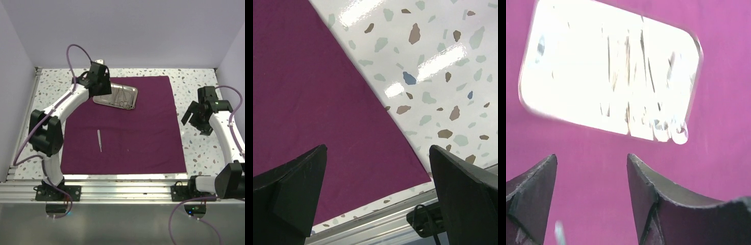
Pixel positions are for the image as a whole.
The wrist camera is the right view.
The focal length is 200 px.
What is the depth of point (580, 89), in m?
0.28
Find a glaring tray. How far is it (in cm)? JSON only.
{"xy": [569, 71], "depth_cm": 27.3}
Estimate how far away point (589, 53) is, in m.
0.28
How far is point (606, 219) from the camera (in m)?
0.30
